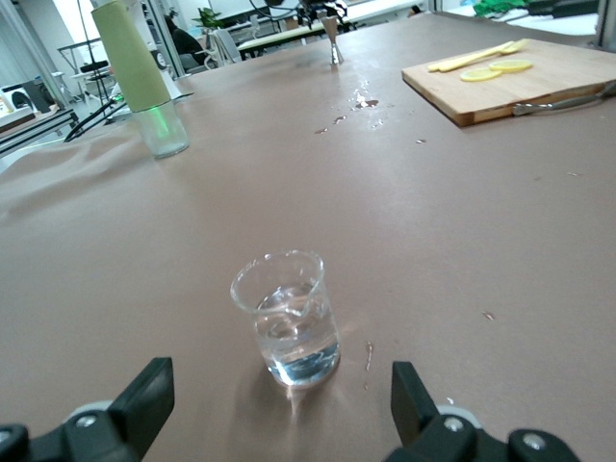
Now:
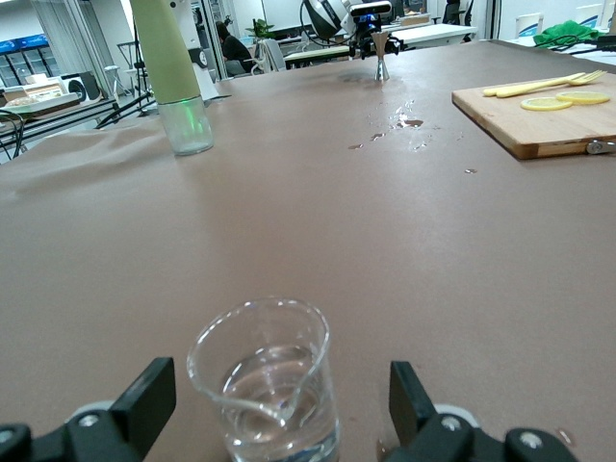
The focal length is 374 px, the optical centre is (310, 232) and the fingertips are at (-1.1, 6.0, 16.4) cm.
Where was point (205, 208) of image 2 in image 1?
[197, 202]
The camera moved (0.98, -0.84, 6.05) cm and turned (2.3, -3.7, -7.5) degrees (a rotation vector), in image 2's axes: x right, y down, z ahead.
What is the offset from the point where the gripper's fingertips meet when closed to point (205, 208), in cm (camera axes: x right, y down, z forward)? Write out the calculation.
In image 1: (197, 202)
Lens distortion: small
Without the rotation = (197, 202) rotated by (-2.3, 3.7, 7.5) degrees = (227, 205)
Shift in x = 227 − 205 = 22 px
Pixels from centre = 227 − 310 = -83 px
Depth = (focal length × move right − pixels from centre × move ahead) ÷ shift = (374 × 0.98 − (-83) × 6.05) ÷ 22 = (366.52 − (-502.15)) ÷ 22 = 868.67 ÷ 22 = 39.5 cm
Right of the camera = (x − centre x) × depth ÷ focal length = (205 − 310) × 39.5 ÷ 374 = -11.1 cm
Down from the camera = (y − centre y) × depth ÷ focal length = (208 − 232) × 39.5 ÷ 374 = -2.5 cm
Offset = (right, down, depth) − fingertips = (-11.1, -2.5, 39.5) − (-1.1, 6.0, 16.4) = (-10.0, -8.5, 23.1) cm
Would closing now pinch that exact spot? no
